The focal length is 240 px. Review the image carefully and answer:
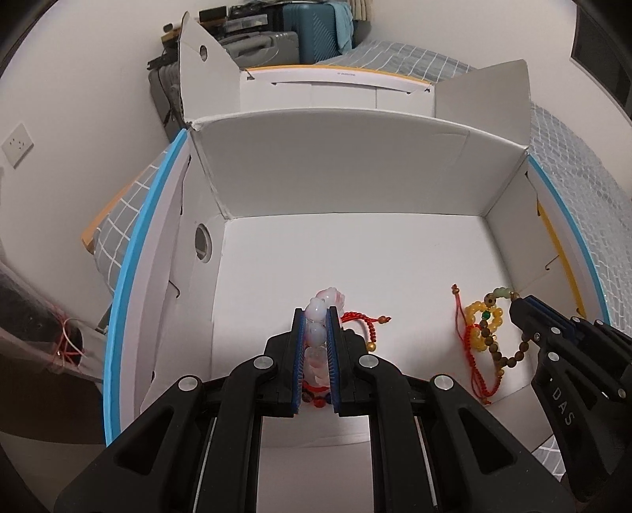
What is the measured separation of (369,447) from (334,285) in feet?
0.480

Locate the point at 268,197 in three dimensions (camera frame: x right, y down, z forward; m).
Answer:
(-0.045, -0.060, 0.227)

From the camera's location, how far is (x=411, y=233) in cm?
24.6

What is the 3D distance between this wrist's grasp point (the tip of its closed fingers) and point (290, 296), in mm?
83

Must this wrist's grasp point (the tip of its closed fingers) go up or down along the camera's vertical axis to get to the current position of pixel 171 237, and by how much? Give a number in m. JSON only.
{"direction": "up", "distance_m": 0.049}

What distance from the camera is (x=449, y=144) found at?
17.6 cm

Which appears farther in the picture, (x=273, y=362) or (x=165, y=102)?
(x=165, y=102)

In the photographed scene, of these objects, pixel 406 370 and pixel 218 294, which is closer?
pixel 406 370

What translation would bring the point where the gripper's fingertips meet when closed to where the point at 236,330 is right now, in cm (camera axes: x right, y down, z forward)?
(-6.7, 2.6, 6.4)

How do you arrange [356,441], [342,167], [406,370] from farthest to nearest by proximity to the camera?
[342,167] → [406,370] → [356,441]

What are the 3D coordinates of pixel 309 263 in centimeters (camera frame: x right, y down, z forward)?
(-0.5, 0.4, 22.7)

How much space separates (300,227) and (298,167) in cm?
6.6

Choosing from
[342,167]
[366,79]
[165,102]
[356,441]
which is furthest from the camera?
[165,102]

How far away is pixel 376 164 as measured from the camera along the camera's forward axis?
7.83 inches

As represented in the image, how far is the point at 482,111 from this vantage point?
22.4 centimetres

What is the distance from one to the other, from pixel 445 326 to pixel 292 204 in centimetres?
19.0

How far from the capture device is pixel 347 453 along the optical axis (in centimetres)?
14.5

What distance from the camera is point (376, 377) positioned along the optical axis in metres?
0.066

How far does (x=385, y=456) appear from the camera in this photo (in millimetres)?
39

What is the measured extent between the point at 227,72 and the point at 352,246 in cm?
27.8

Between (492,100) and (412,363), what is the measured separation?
12.97 inches

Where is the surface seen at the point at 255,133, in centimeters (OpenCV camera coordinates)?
(-4.6, -9.7, 16.5)

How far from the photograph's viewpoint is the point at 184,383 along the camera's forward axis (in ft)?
0.198

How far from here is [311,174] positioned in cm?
20.7

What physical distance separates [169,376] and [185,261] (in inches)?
3.14

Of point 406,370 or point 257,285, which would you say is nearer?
point 406,370

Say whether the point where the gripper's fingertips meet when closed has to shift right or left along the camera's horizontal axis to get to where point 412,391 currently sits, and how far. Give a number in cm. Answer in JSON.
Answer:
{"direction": "right", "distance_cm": 3.1}
